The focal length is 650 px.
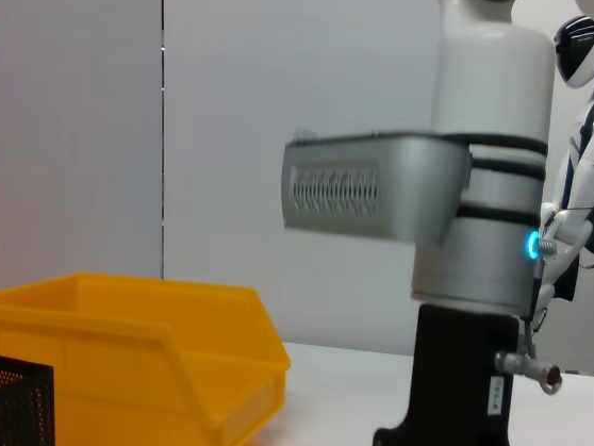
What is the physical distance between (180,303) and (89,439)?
143mm

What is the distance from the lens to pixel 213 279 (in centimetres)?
88.4

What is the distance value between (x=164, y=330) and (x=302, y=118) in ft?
1.54

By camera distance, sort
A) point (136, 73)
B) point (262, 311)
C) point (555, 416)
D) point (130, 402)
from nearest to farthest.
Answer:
point (130, 402)
point (262, 311)
point (555, 416)
point (136, 73)

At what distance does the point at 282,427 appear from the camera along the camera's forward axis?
0.57m

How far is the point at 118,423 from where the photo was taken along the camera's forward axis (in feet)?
1.49

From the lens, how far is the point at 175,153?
0.88m

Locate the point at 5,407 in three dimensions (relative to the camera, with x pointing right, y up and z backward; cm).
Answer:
(-15.3, -9.7, -34.2)

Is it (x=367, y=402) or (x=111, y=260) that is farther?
(x=111, y=260)

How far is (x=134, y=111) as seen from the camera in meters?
0.81

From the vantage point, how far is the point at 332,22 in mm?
814

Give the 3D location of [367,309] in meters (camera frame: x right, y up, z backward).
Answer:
(0.090, -0.110, -0.830)

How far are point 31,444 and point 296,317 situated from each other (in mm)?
518

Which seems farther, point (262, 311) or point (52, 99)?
point (52, 99)

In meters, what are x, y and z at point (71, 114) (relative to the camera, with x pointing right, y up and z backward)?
(-0.241, 0.116, -0.695)

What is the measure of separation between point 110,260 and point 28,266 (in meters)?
0.14

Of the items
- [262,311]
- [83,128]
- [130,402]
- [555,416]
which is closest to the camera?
[130,402]

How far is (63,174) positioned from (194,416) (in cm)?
36.2

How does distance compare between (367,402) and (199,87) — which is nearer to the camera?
(367,402)

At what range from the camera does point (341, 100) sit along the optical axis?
0.82 meters

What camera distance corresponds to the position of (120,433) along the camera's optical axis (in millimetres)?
456

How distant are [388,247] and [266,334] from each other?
0.31 m

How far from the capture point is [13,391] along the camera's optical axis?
34.5 cm
